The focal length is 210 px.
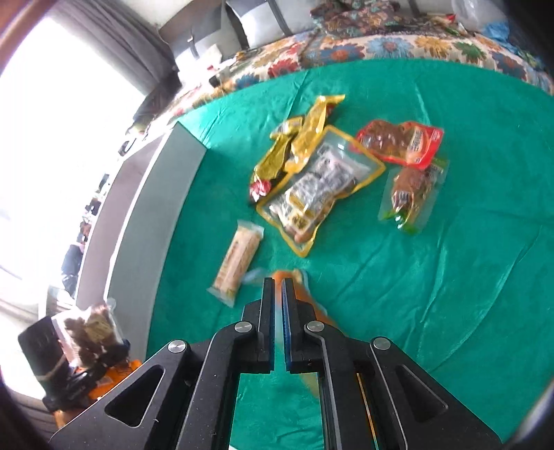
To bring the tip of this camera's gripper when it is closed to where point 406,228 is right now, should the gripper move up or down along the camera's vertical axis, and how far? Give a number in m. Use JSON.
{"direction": "up", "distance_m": 0.038}

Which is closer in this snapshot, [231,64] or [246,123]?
[246,123]

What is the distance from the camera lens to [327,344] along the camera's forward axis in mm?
64

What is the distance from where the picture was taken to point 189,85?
107.5 cm

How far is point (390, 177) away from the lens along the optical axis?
0.663 ft

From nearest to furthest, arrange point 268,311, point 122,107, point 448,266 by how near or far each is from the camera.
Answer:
point 268,311 < point 448,266 < point 122,107

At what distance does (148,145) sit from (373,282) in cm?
53.2

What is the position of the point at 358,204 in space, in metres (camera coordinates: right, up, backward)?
(0.089, 0.028, -0.215)

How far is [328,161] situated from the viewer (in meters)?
0.226

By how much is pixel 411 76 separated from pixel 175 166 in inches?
18.40

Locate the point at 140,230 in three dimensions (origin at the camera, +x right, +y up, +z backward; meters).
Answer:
(-0.226, -0.001, -0.311)

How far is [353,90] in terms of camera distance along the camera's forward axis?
11.24 inches

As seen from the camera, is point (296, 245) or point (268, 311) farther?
point (296, 245)

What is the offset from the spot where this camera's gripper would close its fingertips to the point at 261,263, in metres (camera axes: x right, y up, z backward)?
(-0.016, -0.002, -0.117)

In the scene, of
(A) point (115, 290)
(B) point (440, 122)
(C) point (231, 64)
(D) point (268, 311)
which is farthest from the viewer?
(C) point (231, 64)

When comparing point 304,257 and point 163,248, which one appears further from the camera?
point 163,248

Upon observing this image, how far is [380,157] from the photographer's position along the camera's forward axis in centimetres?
21.1

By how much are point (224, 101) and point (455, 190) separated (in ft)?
1.858

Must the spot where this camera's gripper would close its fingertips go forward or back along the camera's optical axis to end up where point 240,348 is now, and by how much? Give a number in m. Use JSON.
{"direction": "back", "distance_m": 0.061}

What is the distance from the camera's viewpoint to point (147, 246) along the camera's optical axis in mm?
323

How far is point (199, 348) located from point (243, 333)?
0.72 inches

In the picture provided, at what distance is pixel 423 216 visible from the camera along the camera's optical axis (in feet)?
0.560

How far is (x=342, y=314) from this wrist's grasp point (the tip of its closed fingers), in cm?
9.2

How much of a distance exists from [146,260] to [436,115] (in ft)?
1.655

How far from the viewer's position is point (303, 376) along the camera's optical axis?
172 millimetres

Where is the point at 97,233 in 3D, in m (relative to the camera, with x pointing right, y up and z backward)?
(-0.503, -0.010, -0.454)

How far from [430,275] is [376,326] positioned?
0.068m
